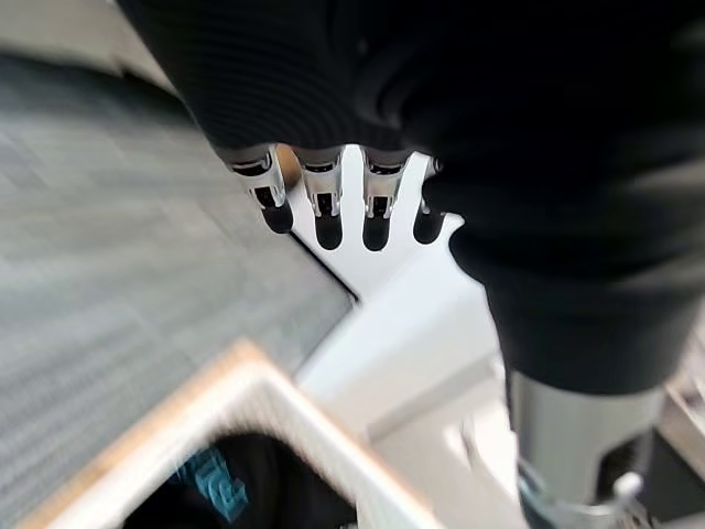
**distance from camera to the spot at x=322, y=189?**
About 16.0 cm.

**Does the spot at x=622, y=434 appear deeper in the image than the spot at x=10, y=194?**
No.

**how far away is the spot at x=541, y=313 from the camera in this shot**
About 6.1 cm.

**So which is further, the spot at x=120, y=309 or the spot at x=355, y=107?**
The spot at x=120, y=309.

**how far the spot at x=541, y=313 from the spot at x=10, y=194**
About 111.4 cm.

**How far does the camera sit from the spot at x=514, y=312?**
About 6.5 cm.

